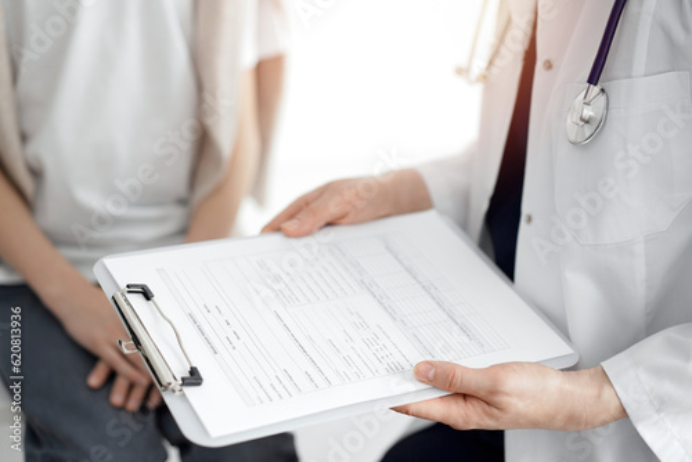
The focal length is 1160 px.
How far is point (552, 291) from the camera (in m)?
0.927
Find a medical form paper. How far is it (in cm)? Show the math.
Location: (330, 320)
Endpoints: (110, 295), (533, 311)
Size in pixels = √((533 - 110)² + (311 - 295)²) = 423 px
Real size ≈ 31.8 cm
Depth = focal length · real size / size in pixels = 1160 · 31.8 / 423 = 87.2 cm
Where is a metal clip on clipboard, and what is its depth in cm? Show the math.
Location: (148, 343)
Endpoints: (119, 291), (181, 392)
Size in pixels = √((181 - 119)² + (392 - 291)²) = 119 px
Real size ≈ 8.1 cm
Depth = focal length · real size / size in pixels = 1160 · 8.1 / 119 = 79.0 cm
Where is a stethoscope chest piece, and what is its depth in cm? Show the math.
Location: (587, 115)
Endpoints: (575, 143), (598, 86)
Size in pixels = √((598 - 575)² + (143 - 86)²) = 61 px
Real size ≈ 4.6 cm
Depth = focal length · real size / size in pixels = 1160 · 4.6 / 61 = 87.5 cm
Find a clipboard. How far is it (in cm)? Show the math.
Location: (198, 378)
Endpoints: (123, 345), (547, 320)
Size in pixels = √((547 - 123)² + (345 - 320)²) = 425 px
Real size ≈ 28.8 cm
Depth = focal length · real size / size in pixels = 1160 · 28.8 / 425 = 78.6 cm
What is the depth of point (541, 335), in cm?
88.7
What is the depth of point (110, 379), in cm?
106.6
